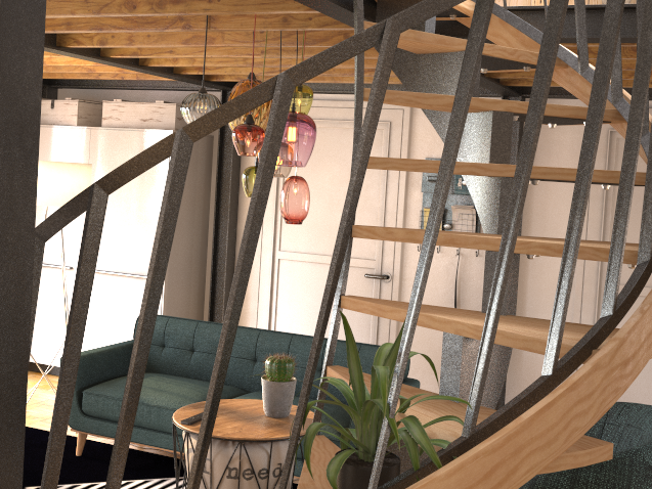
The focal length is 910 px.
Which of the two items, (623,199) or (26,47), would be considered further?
(623,199)

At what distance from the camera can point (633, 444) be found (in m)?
3.28

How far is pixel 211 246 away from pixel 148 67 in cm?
175

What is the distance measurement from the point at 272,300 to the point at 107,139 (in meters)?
1.77

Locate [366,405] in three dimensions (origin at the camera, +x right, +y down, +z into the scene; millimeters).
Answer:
(94, 368, 2089)

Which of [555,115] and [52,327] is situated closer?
[555,115]

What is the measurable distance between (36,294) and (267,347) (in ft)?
10.7

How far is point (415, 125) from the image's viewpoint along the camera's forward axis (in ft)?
21.4

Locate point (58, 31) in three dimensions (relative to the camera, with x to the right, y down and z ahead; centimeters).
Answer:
(-136, -109, 462)

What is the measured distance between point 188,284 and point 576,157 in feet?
10.1

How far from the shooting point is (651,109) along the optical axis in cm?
582

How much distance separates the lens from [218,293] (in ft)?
23.5

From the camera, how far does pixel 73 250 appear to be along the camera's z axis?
714 cm

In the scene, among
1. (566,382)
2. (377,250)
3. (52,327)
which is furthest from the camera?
(52,327)

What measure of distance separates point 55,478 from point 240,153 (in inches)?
82.0

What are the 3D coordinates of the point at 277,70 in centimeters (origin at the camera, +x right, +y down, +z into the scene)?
(-32, -115, 596)

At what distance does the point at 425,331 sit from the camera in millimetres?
6564

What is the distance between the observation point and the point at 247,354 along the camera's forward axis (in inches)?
216

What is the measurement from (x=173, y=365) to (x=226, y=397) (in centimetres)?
59

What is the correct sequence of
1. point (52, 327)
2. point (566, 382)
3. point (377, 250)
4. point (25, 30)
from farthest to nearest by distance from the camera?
point (52, 327)
point (377, 250)
point (566, 382)
point (25, 30)

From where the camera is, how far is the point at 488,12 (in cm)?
197

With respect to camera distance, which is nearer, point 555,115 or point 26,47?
point 26,47

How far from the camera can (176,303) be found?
6971mm
